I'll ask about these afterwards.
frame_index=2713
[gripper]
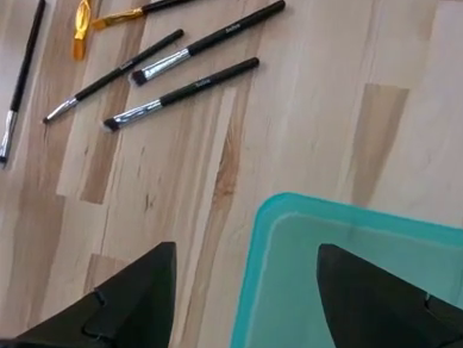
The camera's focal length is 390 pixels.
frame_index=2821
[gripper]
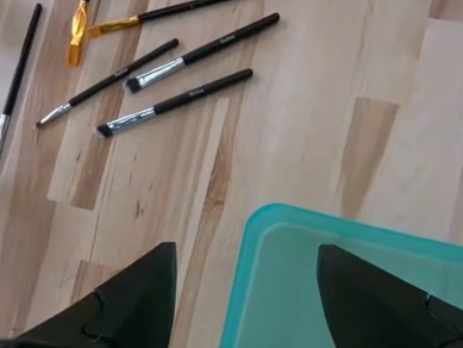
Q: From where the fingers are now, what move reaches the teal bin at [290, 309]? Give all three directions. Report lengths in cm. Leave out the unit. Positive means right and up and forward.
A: (+4.9, -11.7, +14.2)
